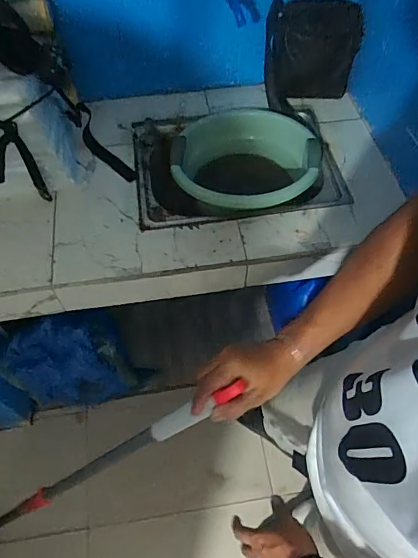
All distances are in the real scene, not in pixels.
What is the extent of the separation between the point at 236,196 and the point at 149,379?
2.845 feet

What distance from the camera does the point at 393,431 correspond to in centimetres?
37.6

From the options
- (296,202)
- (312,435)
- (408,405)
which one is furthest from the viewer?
(296,202)

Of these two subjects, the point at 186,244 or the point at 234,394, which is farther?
the point at 186,244

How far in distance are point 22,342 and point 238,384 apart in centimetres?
92.6

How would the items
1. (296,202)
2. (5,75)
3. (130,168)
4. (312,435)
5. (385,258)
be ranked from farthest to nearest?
(130,168)
(296,202)
(5,75)
(312,435)
(385,258)

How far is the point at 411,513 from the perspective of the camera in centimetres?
35.1

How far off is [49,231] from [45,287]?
144 mm

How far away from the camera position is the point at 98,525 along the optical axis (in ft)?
4.43

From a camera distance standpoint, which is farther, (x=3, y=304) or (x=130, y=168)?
(x=130, y=168)

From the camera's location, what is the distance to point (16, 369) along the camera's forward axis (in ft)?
4.25

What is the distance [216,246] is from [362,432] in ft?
1.84

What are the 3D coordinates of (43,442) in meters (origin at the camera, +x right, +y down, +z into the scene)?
(-0.579, 0.569, 1.525)

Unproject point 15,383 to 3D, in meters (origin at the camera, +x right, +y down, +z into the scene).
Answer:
(-0.581, 0.314, 1.311)

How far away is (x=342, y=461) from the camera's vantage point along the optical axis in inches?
18.08

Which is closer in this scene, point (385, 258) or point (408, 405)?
point (408, 405)

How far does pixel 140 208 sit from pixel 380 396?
0.72 meters

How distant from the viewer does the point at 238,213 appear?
3.167 feet

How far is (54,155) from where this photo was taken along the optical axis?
3.176ft

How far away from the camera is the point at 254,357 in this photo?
0.56 metres

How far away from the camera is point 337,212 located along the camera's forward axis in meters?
1.00

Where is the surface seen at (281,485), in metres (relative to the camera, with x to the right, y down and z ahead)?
(0.232, 0.657, 1.392)

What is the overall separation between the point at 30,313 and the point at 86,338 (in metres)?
0.43
